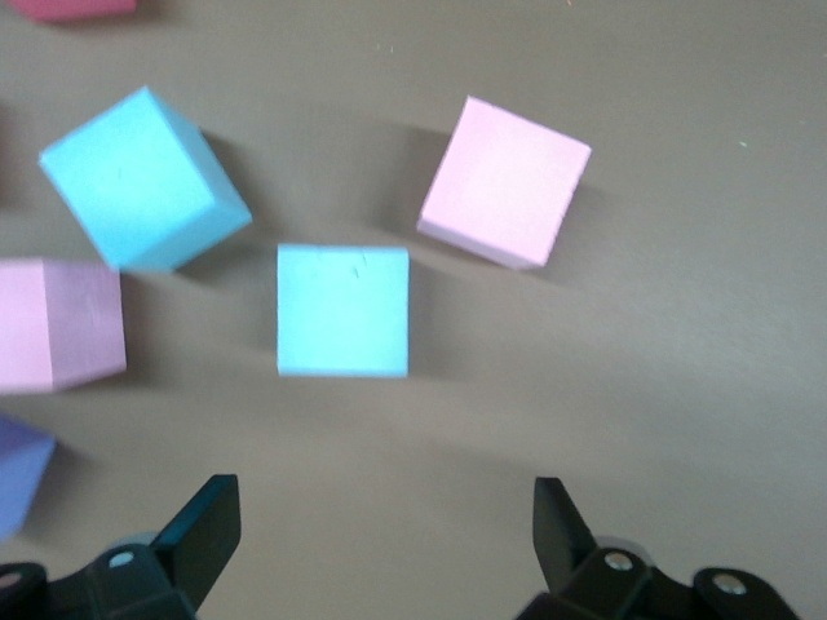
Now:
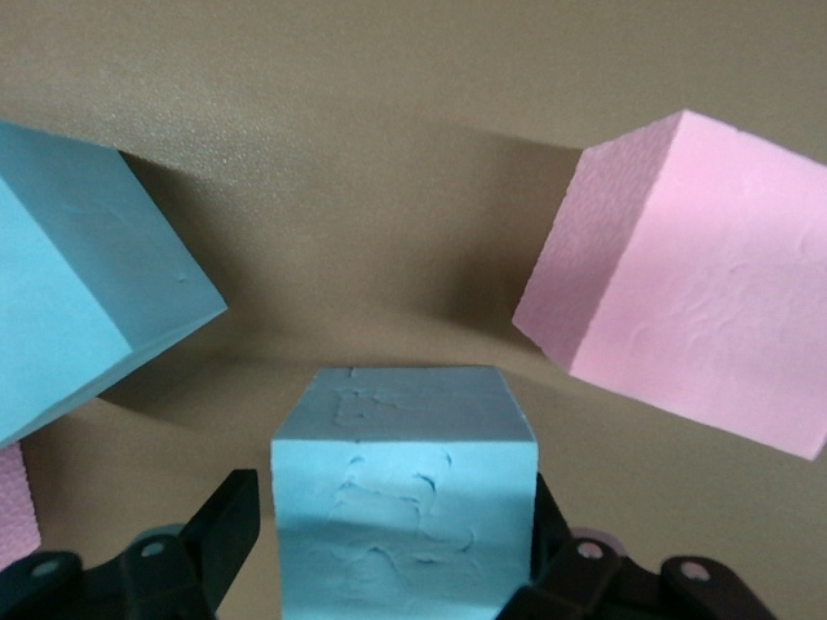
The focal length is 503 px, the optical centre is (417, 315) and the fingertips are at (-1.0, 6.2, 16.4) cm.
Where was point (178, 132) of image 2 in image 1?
[232, 122]
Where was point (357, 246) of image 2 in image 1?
[329, 185]
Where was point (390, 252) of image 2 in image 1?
[348, 189]
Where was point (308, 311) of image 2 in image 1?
[300, 223]
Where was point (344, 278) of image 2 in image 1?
[321, 204]
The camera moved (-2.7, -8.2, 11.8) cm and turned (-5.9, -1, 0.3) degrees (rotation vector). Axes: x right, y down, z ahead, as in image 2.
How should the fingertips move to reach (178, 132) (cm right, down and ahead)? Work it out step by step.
Same point in image 1: (232, 122)
Lens distortion: small
With the camera's turn undone = (232, 122) rotated by (5.9, 1, -0.3) degrees = (232, 62)
Shift in y = 62 − 132 = -70 px
Pixels from centre = 62 − 315 = -253 px
Depth = (focal length × move down − pixels from centre × move ahead) ÷ shift = (503 × (-8.2) − (-253) × 11.8) ÷ (-70) = (-4124.6 − (-2985.4)) ÷ (-70) = -1139.2 ÷ (-70) = 16.3 cm
Right of the camera = (x − centre x) × depth ÷ focal length = (178 − 417) × 16.3 ÷ 503 = -7.7 cm
Down from the camera = (y − centre y) × depth ÷ focal length = (132 − 315) × 16.3 ÷ 503 = -5.9 cm
Offset = (right, down, depth) − fingertips = (-7.7, -5.9, 16.3) − (-1.0, 6.2, 16.4) = (-6.7, -12.1, -0.1) cm
Between the fingers? no
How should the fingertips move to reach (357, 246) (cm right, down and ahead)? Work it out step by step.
Same point in image 1: (329, 185)
Lens distortion: small
With the camera's turn undone = (329, 185) rotated by (5.9, 1, -0.3) degrees = (334, 129)
Shift in y = 129 − 246 = -117 px
Pixels from centre = 129 − 315 = -186 px
Depth = (focal length × move down − pixels from centre × move ahead) ÷ shift = (503 × (-8.2) − (-186) × 11.8) ÷ (-117) = (-4124.6 − (-2194.8)) ÷ (-117) = -1929.8 ÷ (-117) = 16.5 cm
Right of the camera = (x − centre x) × depth ÷ focal length = (357 − 417) × 16.5 ÷ 503 = -2.0 cm
Down from the camera = (y − centre y) × depth ÷ focal length = (246 − 315) × 16.5 ÷ 503 = -2.3 cm
Offset = (right, down, depth) − fingertips = (-2.0, -2.3, 16.5) − (-1.0, 6.2, 16.4) = (-1.0, -8.5, 0.1) cm
Between the fingers? no
